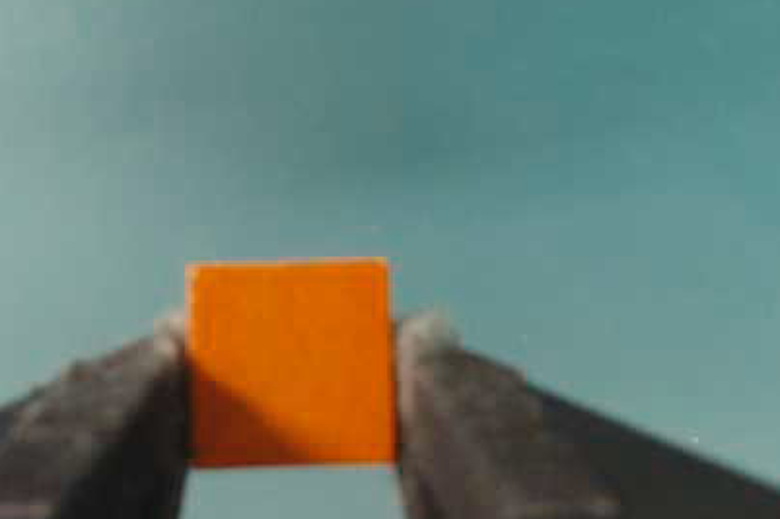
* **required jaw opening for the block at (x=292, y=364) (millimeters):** 24
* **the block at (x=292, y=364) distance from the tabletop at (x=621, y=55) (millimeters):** 205
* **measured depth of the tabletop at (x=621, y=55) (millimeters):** 321
